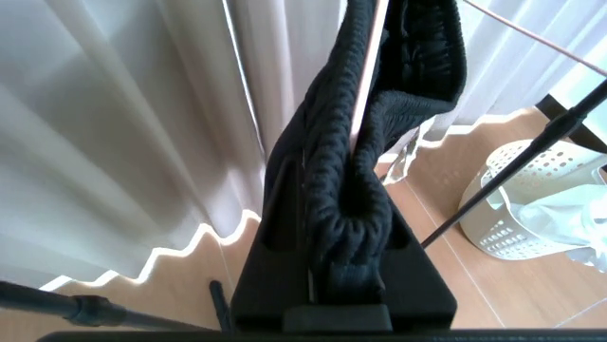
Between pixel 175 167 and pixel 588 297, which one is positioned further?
pixel 588 297

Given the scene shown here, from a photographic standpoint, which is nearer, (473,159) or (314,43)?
(314,43)

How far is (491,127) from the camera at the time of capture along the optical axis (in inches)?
60.44

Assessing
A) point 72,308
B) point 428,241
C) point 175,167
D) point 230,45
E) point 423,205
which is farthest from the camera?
point 423,205

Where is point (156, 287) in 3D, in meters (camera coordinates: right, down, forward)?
(-0.554, 0.452, 1.189)

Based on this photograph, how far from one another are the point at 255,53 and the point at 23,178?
57.2 centimetres

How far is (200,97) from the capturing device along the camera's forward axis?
2.219ft

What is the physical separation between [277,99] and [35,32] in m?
0.447

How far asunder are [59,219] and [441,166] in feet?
4.685

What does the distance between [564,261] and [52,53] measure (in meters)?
1.668

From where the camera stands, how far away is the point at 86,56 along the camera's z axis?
1.698 feet

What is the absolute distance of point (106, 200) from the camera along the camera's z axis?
836 millimetres

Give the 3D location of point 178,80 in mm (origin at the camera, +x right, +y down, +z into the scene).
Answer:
(-241, -178, 617)

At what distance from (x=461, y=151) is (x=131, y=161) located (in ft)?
4.500

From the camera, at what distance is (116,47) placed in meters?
0.523

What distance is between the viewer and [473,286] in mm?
1151

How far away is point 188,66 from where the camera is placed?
0.601 metres

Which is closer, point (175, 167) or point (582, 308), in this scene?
point (175, 167)

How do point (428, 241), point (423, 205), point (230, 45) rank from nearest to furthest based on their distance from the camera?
1. point (230, 45)
2. point (428, 241)
3. point (423, 205)

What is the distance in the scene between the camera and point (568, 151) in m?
1.081

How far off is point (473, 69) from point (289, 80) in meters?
0.702

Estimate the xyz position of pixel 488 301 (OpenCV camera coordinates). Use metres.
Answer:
(0.689, 0.481, 1.123)

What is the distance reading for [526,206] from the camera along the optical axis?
119.6cm
